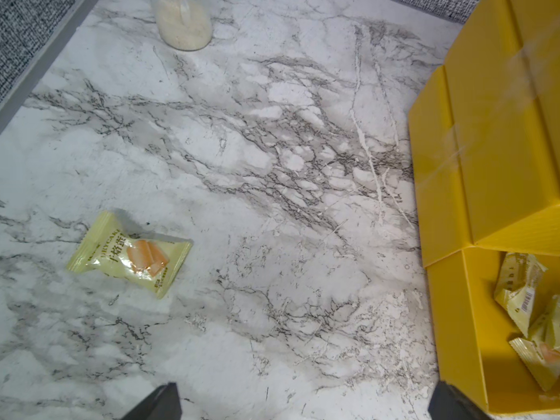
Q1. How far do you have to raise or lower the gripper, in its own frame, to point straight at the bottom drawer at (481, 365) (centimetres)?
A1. 8.8cm down

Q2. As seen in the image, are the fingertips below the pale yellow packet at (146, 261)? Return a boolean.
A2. true

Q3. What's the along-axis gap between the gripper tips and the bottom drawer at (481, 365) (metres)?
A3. about 0.088m

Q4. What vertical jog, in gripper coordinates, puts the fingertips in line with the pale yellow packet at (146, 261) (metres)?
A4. 0.028m down

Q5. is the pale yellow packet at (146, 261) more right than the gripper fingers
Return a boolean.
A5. false

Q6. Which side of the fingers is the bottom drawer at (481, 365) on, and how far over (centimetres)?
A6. 14.3cm right

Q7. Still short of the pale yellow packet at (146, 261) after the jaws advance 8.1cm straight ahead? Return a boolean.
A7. true

